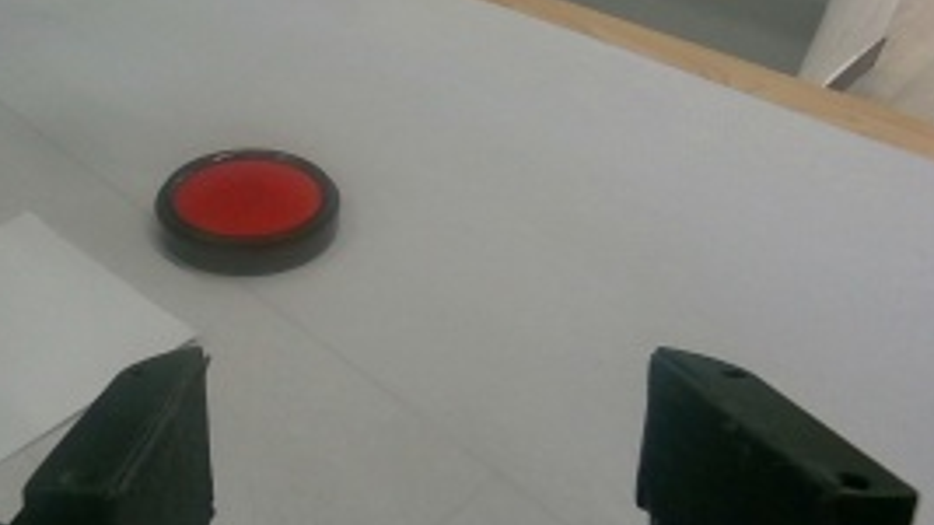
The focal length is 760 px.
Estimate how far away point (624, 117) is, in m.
0.372
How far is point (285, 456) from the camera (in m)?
0.213
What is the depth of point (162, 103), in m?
0.365
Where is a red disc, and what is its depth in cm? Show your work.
Pixel: (243, 197)
Edge pixels: (173, 197), (323, 197)
Size in pixels = 323 − 173 = 150 px
Real size ≈ 5.6 cm
Depth = focal length × real size / size in pixels = 760 × 5.6 / 150 = 28.4 cm
